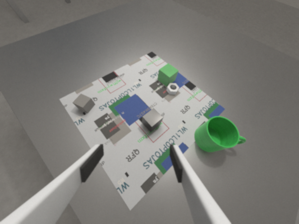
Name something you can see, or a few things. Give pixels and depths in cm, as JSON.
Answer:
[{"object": "nut", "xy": [173, 87], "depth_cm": 43.6}, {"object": "mug", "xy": [218, 133], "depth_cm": 35.9}, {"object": "block", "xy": [151, 120], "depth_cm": 32.1}]

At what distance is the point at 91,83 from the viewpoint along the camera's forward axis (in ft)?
1.406

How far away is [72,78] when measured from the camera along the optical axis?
0.436m

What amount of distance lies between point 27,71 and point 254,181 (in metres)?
0.847

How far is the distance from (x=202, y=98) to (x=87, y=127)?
0.414 m

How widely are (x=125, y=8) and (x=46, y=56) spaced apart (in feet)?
1.829

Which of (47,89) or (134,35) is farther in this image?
(134,35)

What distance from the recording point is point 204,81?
0.472 metres

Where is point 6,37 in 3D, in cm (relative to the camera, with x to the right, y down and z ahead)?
(-189.8, -98.5, 150.5)

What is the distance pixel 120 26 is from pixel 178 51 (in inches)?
13.98

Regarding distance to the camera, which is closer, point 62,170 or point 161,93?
point 62,170

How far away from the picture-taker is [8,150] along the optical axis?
0.898 m

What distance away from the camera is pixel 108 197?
0.277 m

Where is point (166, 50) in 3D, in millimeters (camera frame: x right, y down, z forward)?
(80, -295, 548)

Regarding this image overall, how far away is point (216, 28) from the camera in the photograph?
0.674 metres

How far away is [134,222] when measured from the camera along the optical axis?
0.259 metres

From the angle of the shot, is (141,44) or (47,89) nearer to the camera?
(47,89)

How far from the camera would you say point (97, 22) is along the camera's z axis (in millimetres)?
624
